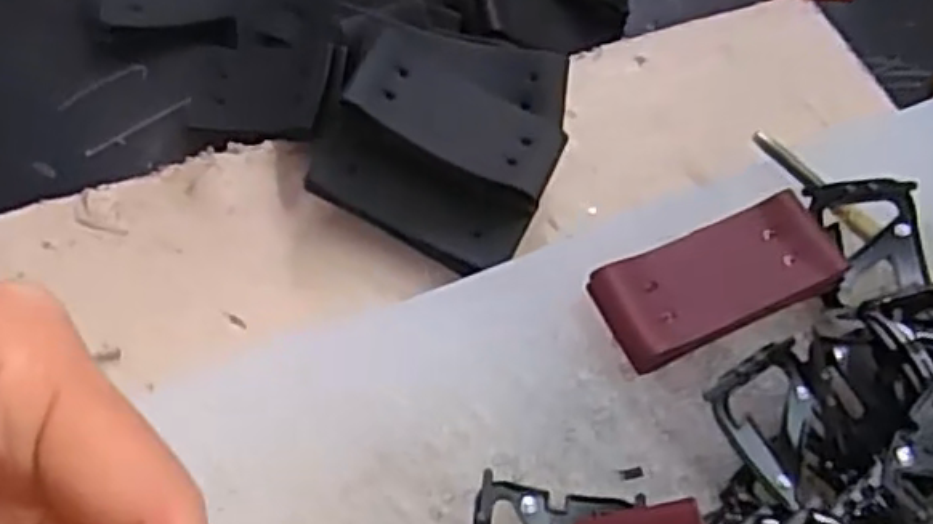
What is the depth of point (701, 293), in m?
0.24
